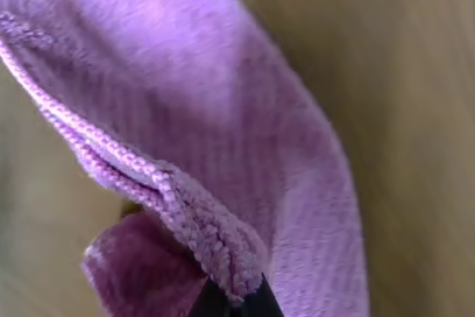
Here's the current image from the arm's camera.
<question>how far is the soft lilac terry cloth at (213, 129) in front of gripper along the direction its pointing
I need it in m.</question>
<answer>0.103m in the pointing direction.</answer>
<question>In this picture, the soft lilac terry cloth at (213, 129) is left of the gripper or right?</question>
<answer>Pretty sure it's left.</answer>
